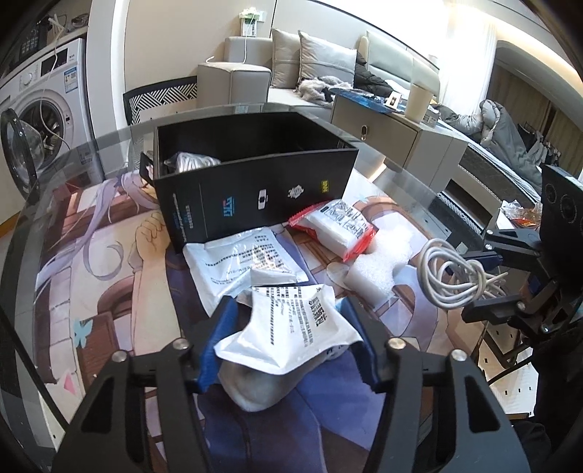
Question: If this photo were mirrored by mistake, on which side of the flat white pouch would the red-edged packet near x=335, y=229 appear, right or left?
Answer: Left.

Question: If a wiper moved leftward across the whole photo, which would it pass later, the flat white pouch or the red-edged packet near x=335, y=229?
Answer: The flat white pouch.

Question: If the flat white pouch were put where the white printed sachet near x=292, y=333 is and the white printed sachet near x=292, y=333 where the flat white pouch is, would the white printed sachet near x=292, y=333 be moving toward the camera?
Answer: No.

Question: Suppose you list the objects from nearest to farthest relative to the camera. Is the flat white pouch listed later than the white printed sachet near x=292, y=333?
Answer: Yes.

